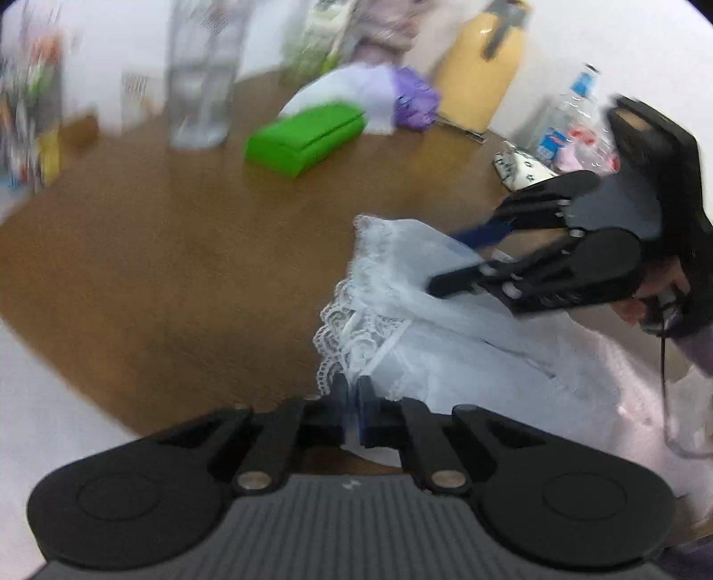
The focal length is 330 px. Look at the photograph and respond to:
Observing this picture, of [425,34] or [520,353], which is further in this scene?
[425,34]

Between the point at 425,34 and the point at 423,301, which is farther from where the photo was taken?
the point at 425,34

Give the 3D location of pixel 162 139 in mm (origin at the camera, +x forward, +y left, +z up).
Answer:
(284, 203, 175)

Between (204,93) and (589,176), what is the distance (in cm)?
31.5

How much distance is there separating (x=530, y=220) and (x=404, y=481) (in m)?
0.200

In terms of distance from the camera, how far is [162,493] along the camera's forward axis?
5.0cm

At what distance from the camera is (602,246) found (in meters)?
0.138

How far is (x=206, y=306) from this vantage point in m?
0.188

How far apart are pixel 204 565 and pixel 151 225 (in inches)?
9.56

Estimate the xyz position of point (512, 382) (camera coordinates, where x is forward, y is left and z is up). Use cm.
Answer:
(18.7, -9.9, -4.8)

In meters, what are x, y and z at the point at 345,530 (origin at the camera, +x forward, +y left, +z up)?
(0.048, 0.001, -0.038)

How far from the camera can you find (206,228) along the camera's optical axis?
227mm

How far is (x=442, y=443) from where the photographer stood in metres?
0.076

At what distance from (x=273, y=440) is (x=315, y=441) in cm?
2.3

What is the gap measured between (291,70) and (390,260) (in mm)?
477

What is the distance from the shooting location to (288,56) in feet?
1.512

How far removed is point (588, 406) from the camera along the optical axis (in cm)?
18.5

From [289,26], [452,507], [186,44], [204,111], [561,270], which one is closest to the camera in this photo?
[452,507]

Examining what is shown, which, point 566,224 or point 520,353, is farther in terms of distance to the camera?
point 520,353

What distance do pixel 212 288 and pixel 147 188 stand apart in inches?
5.26

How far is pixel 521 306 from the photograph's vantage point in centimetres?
17.3

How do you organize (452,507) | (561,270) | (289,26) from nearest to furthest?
1. (452,507)
2. (561,270)
3. (289,26)

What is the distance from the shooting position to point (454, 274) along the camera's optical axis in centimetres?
20.0
